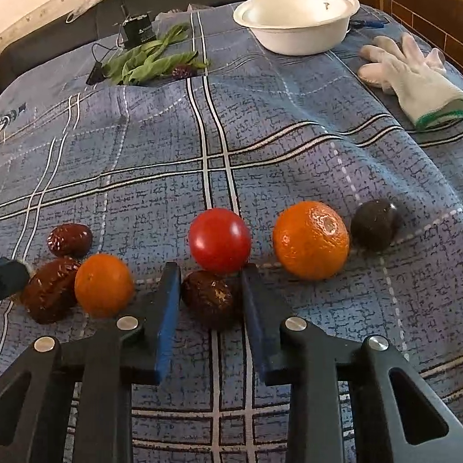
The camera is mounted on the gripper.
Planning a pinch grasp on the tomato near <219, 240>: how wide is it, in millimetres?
About 28 millimetres.
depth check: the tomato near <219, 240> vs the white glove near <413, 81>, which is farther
The white glove.
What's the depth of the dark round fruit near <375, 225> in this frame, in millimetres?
About 111 millimetres.
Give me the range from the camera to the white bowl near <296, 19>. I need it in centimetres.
About 29.6 centimetres.
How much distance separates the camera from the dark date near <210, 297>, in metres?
About 0.110 metres.
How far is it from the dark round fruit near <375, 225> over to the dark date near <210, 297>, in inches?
About 3.2 inches.
